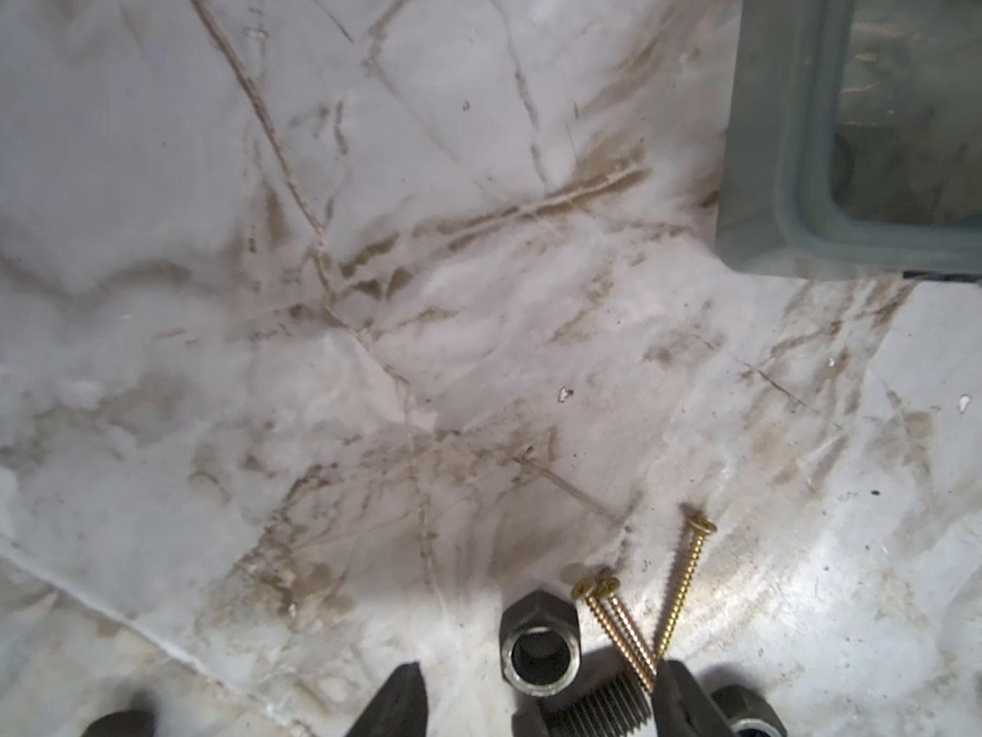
Find the true width of the nut at (541,632). (Unit: centimetres) Reply in plain English.
=> I'd estimate 2.0 cm.
What's the depth to the nut at (541,632) in centimetres? Reply in plain English.
=> That's 12.5 cm.
